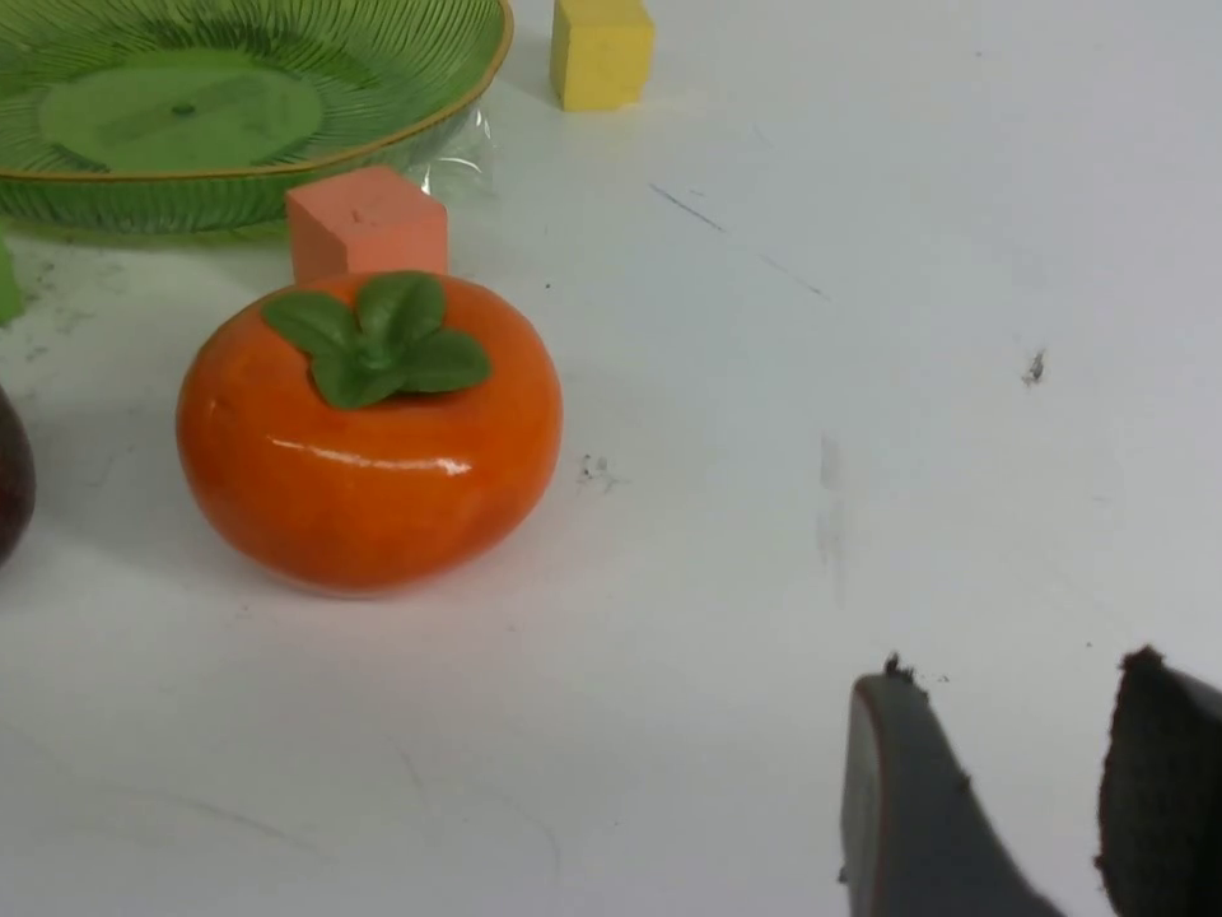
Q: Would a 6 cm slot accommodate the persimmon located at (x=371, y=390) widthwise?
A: Nope.
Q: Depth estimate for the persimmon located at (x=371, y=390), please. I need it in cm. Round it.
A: 25
